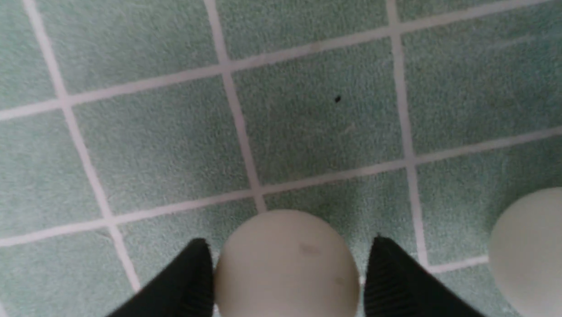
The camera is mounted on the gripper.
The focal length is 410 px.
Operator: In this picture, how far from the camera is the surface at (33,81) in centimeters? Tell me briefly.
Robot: Somewhere near 12.3 cm.
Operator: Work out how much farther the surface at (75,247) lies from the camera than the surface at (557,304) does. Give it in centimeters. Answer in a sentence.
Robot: My estimate is 3.6 cm.
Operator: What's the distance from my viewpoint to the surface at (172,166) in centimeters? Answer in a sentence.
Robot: It's roughly 13.1 cm from the lens.
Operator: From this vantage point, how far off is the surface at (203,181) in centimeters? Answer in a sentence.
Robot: It's 13.2 cm away.
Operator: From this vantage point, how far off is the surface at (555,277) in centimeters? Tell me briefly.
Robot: Roughly 10.5 cm from the viewpoint.
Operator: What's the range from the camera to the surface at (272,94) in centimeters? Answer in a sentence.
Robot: The depth is 12.4 cm.
